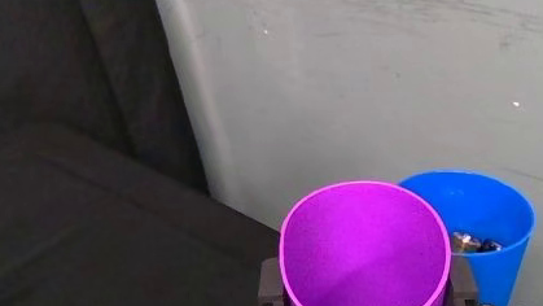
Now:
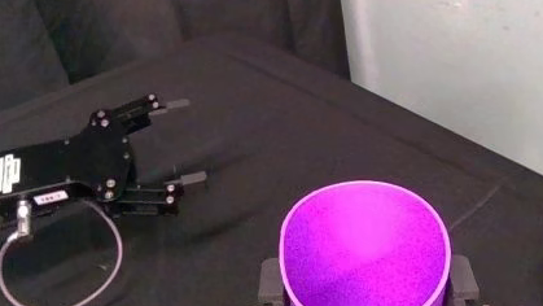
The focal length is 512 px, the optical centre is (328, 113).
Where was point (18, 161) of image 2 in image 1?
out of view
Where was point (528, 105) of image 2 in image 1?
[374, 172]
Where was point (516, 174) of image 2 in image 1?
hidden
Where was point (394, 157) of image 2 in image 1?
[204, 273]
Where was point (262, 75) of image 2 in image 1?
[68, 179]
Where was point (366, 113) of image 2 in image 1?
[179, 217]
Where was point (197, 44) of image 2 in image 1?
out of view
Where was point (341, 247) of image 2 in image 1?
moved
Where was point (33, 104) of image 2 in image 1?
out of view
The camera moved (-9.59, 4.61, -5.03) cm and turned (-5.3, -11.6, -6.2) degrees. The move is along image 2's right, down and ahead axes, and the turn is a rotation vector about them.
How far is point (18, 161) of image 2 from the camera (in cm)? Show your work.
In image 1: out of view, so can't triangulate
Depth ≈ 37.3 cm
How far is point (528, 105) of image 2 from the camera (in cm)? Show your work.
In image 1: (374, 172)
Lens distortion: small
Without the rotation = (374, 172) rotated by (5.3, 11.6, 6.2) degrees = (477, 136)
Parallax in x = 477 - 528 = -51 px
Pixels from centre = 477 - 328 = 149 px
Depth = (focal length × move right - pixels from centre × move ahead) / parallax = (512 × (-9.59) - 149 × (-5.03)) / (-51) = (-4910.08 - (-749.47)) / (-51) = -4160.61 / (-51) = 81.6 cm
